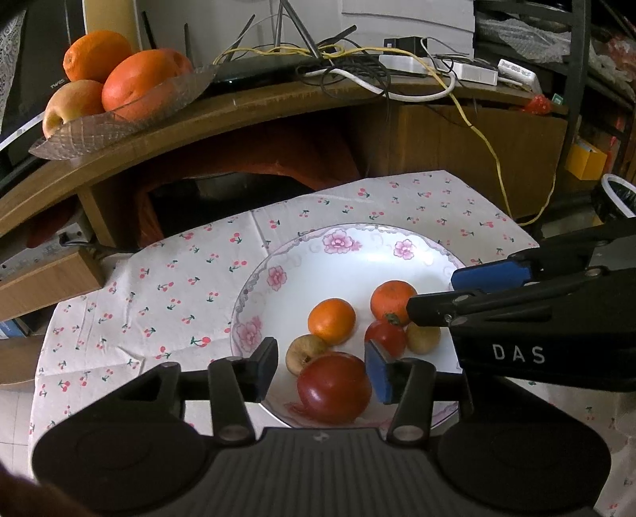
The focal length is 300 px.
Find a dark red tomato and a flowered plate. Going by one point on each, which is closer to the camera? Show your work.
Dark red tomato: pixel (387, 334), depth ≈ 18.7 cm
Flowered plate: pixel (345, 261), depth ≈ 26.1 cm
Compare the depths: 18.7 < 26.1
Closer: dark red tomato
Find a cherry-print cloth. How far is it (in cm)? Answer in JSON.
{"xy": [164, 304], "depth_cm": 25.9}
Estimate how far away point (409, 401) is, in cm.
7.4
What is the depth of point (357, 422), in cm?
16.3
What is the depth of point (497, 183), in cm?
44.3
